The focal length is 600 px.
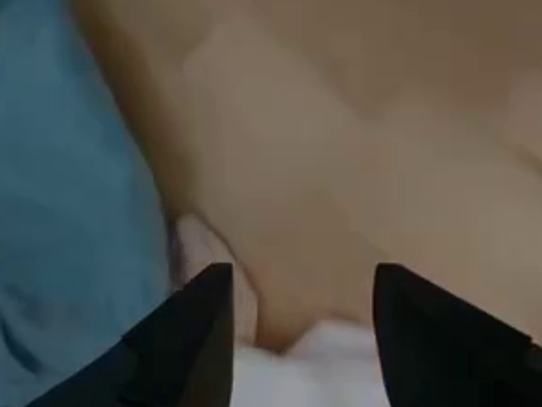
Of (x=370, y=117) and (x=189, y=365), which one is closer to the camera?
(x=189, y=365)

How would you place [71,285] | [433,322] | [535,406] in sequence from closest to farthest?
[535,406], [433,322], [71,285]

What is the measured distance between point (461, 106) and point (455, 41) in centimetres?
3.5

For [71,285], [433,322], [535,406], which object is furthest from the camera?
[71,285]

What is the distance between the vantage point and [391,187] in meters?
0.32

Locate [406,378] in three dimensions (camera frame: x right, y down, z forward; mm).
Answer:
(20, 26, 92)

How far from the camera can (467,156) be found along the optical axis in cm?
31.5

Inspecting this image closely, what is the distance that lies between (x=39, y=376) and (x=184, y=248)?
3.98 inches

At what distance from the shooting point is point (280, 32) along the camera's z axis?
329mm

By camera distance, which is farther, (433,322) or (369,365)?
(369,365)

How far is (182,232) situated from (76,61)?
0.11m

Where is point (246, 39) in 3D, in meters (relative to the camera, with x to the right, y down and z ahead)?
(-0.013, -0.091, 0.331)

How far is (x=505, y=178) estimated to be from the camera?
1.024 ft

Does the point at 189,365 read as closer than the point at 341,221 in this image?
Yes

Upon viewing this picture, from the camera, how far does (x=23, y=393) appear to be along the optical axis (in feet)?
0.86

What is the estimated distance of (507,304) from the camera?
12.23 inches

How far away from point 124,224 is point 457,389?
0.21 metres

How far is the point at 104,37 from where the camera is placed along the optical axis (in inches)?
13.44

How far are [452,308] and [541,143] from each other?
255mm

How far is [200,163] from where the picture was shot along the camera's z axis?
332 mm

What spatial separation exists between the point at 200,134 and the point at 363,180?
93 millimetres

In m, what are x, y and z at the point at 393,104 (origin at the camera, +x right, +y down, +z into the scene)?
(0.065, -0.053, 0.320)

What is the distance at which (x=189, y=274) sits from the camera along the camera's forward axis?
1.087 ft
